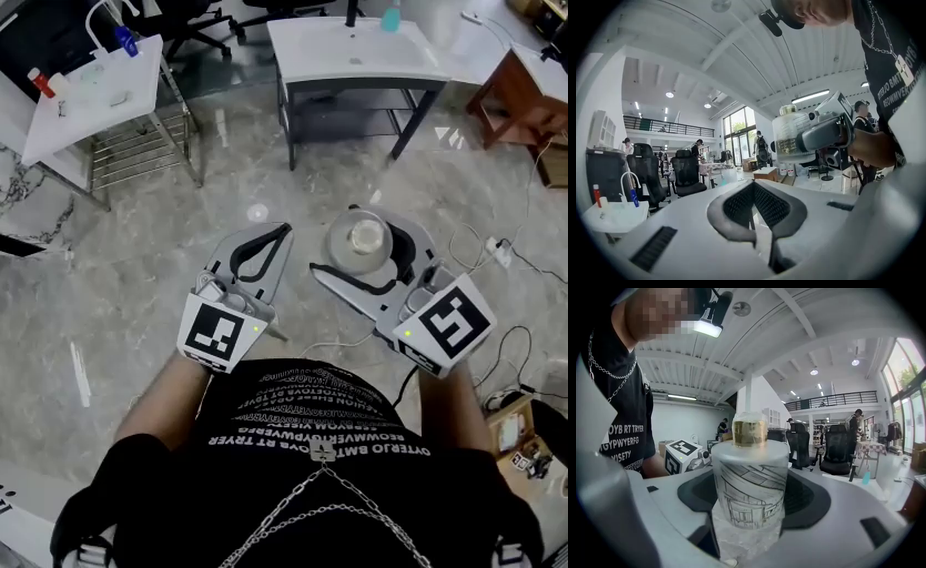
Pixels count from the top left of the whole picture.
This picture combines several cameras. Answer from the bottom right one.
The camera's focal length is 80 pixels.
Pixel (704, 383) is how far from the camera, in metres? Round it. Close to 2.55 metres.
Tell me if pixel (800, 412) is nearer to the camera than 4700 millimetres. no
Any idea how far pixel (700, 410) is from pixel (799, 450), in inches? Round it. Roughly 198 inches.
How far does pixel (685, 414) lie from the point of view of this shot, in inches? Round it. The camera is 147 inches from pixel (685, 414).
